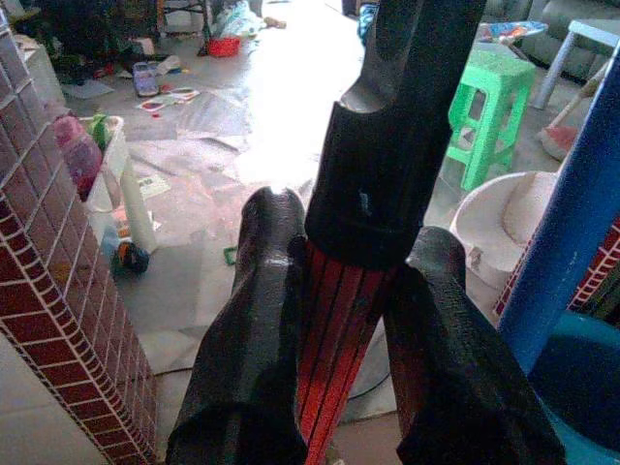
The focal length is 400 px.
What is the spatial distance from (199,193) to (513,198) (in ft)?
3.381

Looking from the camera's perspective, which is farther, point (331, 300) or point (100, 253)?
point (100, 253)

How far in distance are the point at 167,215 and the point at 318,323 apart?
1.280 metres

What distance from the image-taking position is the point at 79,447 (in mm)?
646

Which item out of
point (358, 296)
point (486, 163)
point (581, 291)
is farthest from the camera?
point (486, 163)

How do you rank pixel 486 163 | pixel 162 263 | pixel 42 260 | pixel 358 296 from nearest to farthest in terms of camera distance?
1. pixel 358 296
2. pixel 42 260
3. pixel 162 263
4. pixel 486 163

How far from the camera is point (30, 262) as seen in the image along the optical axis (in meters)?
0.395

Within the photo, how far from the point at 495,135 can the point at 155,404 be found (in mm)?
1305

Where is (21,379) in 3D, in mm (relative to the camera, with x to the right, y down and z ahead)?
(-373, 189, 505)

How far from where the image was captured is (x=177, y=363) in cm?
89.5

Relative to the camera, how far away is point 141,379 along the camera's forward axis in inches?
28.93

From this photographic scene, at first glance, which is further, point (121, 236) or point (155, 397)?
point (121, 236)

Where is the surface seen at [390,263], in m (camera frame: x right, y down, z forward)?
(0.015, 0.006, 0.077)

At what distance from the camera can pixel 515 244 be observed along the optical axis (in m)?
1.200

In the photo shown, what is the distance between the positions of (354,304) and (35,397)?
2.079ft

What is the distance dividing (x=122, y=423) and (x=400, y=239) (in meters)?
0.700

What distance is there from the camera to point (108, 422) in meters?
0.604

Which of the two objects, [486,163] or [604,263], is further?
[486,163]

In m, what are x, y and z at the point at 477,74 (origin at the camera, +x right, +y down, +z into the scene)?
(0.549, -0.528, 1.308)

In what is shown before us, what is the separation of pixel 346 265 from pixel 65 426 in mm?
706

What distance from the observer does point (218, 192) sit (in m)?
1.385

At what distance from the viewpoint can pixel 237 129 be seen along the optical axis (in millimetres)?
1745

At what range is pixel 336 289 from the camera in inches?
3.11
